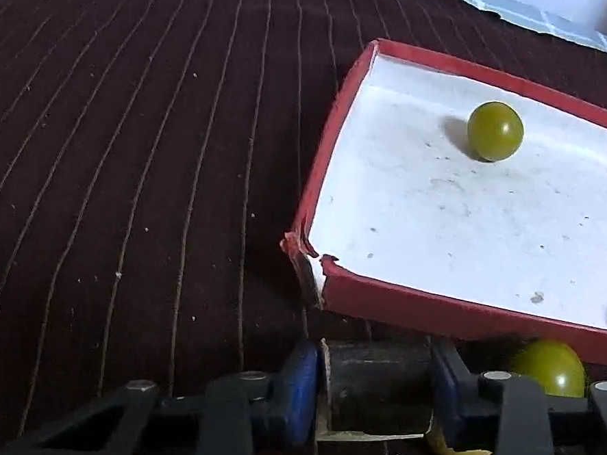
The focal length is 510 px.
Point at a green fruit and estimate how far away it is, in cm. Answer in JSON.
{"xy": [495, 130], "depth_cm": 27.9}
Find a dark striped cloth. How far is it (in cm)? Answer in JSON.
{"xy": [65, 201], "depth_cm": 19.8}
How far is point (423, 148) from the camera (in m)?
0.287
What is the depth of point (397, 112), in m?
0.306
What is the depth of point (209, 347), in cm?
17.2
